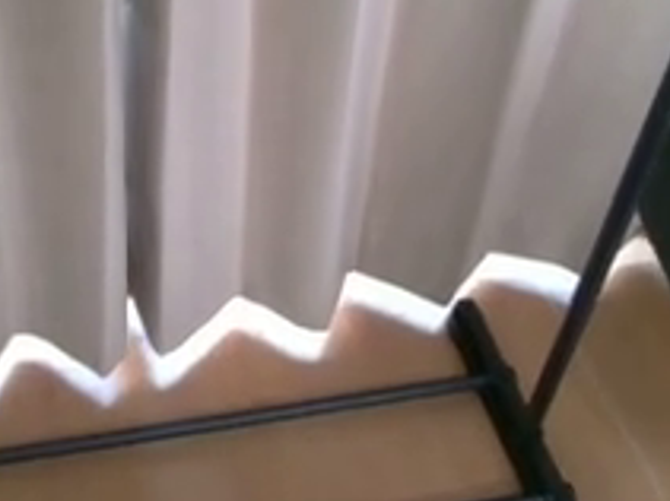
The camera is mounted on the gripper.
Query: Can you tell how much farther the camera is from the surface at (598, 410) than from the surface at (509, 17)?
Result: 0.27 m
Query: I'm trying to figure out if the surface at (84, 236) or the surface at (335, 423) is closer to the camera. Which?
Result: the surface at (84, 236)
Query: If you stretched a string from the surface at (617, 435) straight to the surface at (598, 410), how long would it be?
Result: 0.04 m
Query: Can you estimate how far the surface at (335, 423) is from the surface at (341, 318)?
Result: 0.16 m
